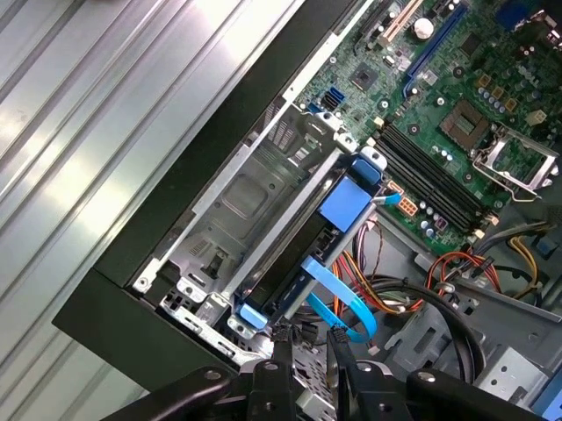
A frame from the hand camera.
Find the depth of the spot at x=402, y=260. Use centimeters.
36.5 cm
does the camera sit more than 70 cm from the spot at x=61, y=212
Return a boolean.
False
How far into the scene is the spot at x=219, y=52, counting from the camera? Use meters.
0.347 m
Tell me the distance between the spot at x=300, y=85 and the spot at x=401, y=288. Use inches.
8.2 in
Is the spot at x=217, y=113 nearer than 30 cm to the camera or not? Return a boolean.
True
